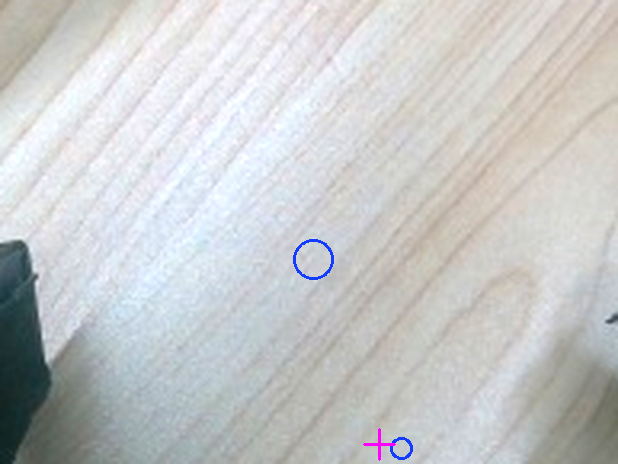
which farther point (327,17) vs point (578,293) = Point (327,17).
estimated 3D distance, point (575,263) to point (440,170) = 26 millimeters.
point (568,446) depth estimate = 95 millimeters.
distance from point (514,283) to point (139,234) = 58 millimeters.
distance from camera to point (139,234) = 109 millimeters.
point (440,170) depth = 116 millimeters.
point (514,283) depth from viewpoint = 107 millimeters.
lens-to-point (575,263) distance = 109 millimeters.
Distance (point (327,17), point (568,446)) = 84 millimeters.
